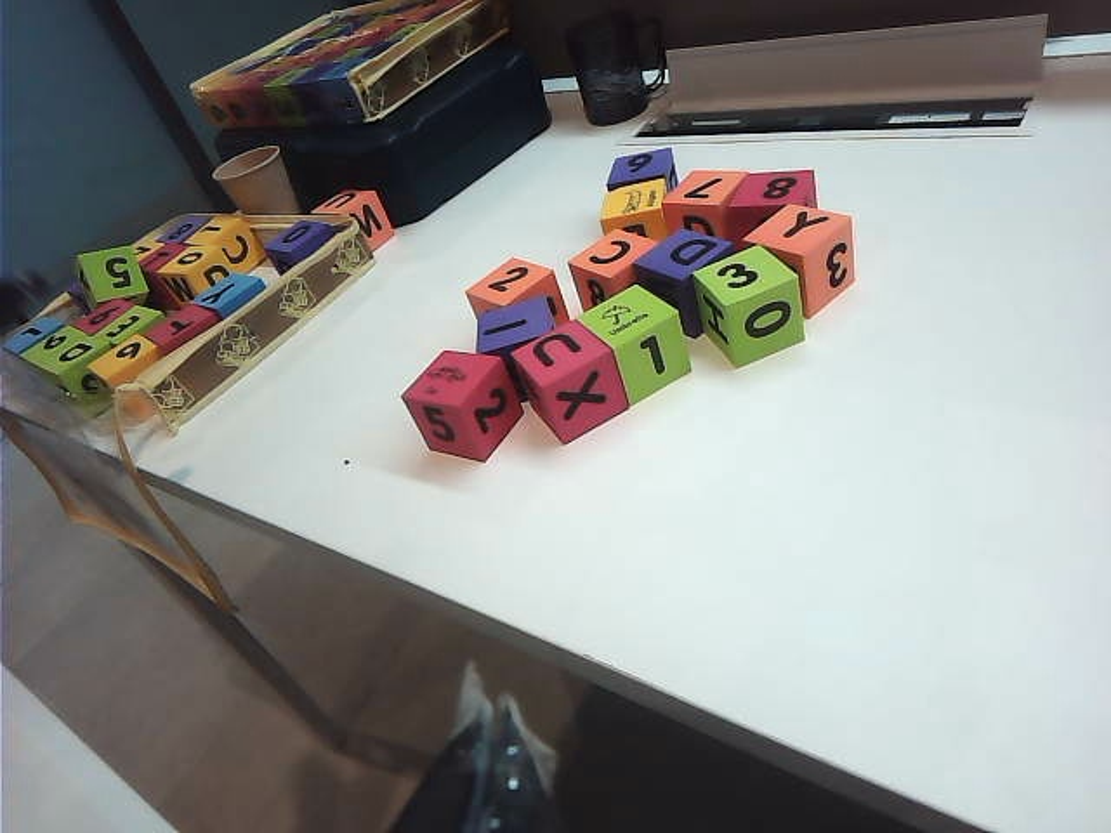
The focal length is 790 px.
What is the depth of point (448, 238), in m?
0.798
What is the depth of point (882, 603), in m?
0.361
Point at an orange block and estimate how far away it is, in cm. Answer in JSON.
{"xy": [808, 238], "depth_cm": 51.6}
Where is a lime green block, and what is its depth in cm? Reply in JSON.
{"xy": [110, 273], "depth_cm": 79.0}
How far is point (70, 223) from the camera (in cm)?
267.8
